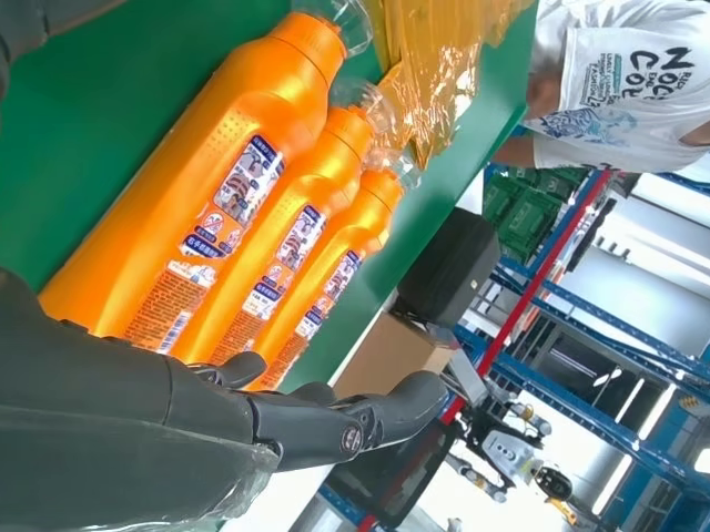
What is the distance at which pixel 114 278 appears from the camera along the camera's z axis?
26.3 cm

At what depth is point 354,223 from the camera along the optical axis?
19.00 inches

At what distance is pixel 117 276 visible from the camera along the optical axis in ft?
0.86

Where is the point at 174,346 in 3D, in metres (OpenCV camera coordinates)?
(-0.135, 0.060, 0.348)

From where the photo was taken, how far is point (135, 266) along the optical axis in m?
0.27

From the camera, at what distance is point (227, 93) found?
28.5 centimetres

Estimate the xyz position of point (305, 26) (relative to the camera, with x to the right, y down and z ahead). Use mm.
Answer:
(-32, -155, 307)

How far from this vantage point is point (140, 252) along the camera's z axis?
0.27 m

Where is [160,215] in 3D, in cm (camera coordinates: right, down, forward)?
(-11.2, -2.9, 26.8)

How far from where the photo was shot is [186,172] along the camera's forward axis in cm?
27.3

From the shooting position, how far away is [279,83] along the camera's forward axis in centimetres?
29.5

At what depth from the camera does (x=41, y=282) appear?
0.927 ft
